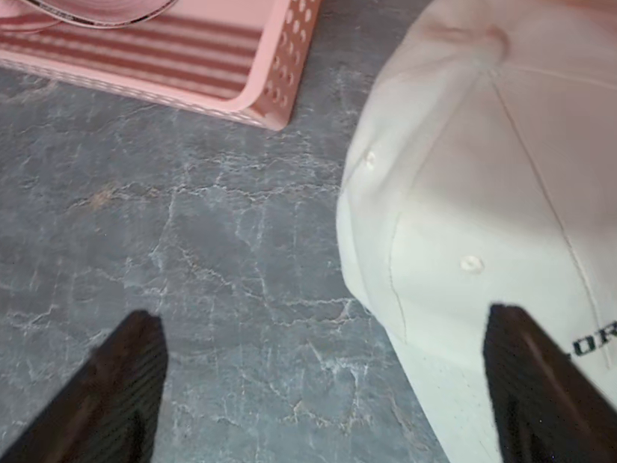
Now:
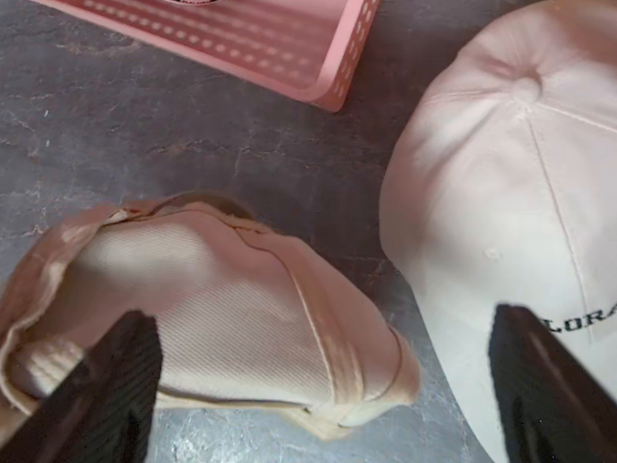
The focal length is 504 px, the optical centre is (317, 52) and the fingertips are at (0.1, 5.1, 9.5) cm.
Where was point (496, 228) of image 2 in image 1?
[473, 229]
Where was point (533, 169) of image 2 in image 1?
[509, 146]
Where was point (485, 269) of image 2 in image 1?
[467, 286]
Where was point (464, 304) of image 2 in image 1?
[449, 339]
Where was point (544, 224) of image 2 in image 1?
[532, 214]
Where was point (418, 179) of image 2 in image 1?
[375, 184]
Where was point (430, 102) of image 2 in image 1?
[381, 89]
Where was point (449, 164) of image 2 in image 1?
[408, 157]
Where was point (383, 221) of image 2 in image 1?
[343, 250]
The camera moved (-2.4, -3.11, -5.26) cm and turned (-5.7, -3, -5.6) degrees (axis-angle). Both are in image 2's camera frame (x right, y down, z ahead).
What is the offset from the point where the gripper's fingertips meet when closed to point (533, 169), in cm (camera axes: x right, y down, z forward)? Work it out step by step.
Same point in image 1: (509, 146)
Lens distortion: small
Without the rotation = (509, 146) rotated by (5.7, 3, 5.6) degrees = (529, 116)
Parallax in y = 116 − 169 = -53 px
Pixels from centre = 116 − 52 = 64 px
Depth = (focal length × move down − pixels from centre × move ahead) ÷ parallax = (504 × (-3.11) − 64 × (-5.26)) ÷ (-53) = (-1567.44 − (-336.64)) ÷ (-53) = -1230.8 ÷ (-53) = 23.2 cm
Right of the camera ≈ 10.0 cm
Down from the camera ≈ 5.0 cm
Offset = (right, down, depth) − fingertips = (10.0, 5.0, 23.2) − (0.1, 5.1, 9.5) = (9.9, -0.1, 13.7) cm
Between the fingers? no
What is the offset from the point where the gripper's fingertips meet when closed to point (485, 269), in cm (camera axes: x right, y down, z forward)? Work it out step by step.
Same point in image 1: (467, 286)
Lens distortion: small, but non-square pixels can throw off triangulation
Depth by eye ≈ 26.4 cm
Right of the camera ≈ 8.8 cm
Down from the camera ≈ 10.6 cm
Offset = (right, down, depth) − fingertips = (8.8, 10.6, 26.4) − (0.1, 5.1, 9.5) = (8.7, 5.5, 16.9) cm
Between the fingers? no
